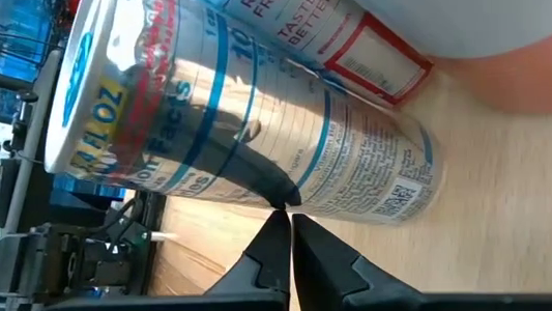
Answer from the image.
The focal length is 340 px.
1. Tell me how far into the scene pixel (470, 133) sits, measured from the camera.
The depth of pixel (470, 133) is 0.137 metres.
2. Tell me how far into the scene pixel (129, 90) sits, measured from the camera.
The depth of pixel (129, 90) is 0.075 metres.
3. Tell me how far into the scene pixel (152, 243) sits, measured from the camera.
The depth of pixel (152, 243) is 0.444 metres.
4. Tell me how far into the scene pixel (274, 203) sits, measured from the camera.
The depth of pixel (274, 203) is 0.110 metres.
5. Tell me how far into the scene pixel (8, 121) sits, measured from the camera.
The depth of pixel (8, 121) is 2.501 metres.
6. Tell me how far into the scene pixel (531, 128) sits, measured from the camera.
The depth of pixel (531, 128) is 0.122 metres.
